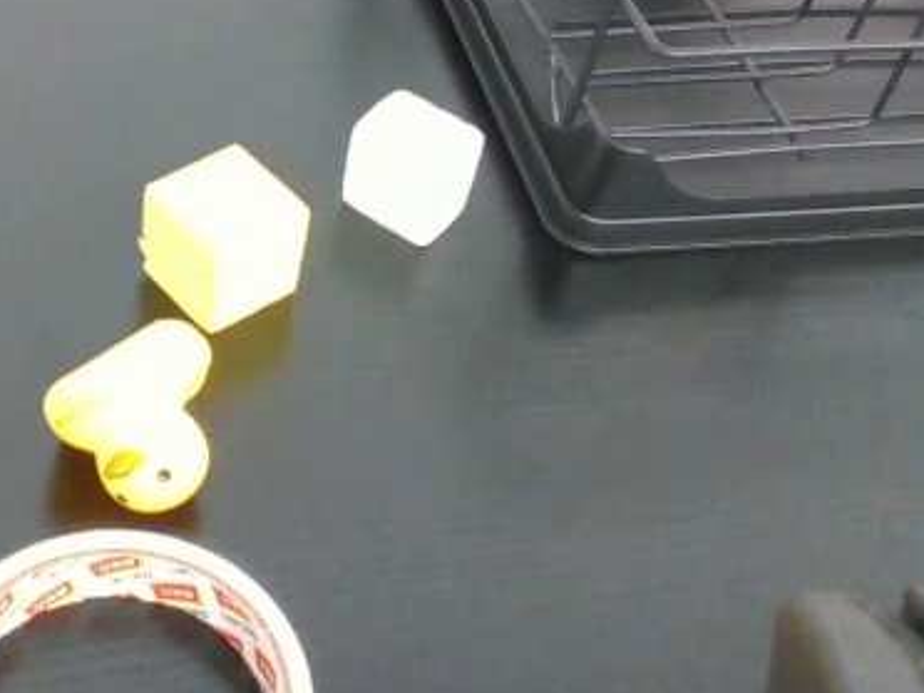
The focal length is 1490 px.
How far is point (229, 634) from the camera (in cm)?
38.4
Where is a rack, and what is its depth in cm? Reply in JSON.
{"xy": [691, 90], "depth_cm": 56.7}
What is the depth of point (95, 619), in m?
0.384
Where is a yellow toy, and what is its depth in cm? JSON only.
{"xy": [117, 406], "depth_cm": 39.7}
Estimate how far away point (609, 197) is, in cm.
50.3
